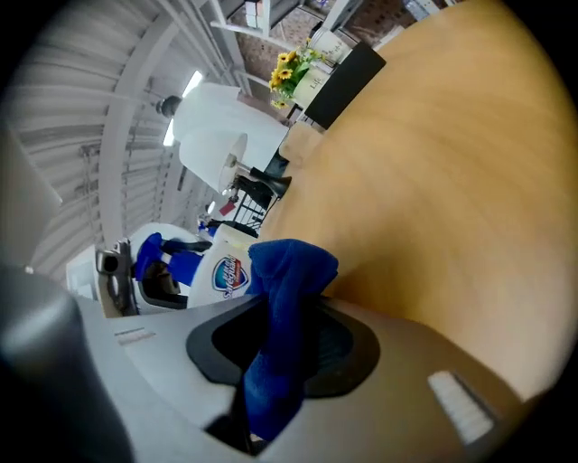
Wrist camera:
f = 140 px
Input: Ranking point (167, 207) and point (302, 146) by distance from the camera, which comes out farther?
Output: Point (167, 207)
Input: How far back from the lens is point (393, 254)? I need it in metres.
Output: 0.080 m
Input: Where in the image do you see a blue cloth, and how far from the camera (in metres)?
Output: (286, 272), 0.094 m
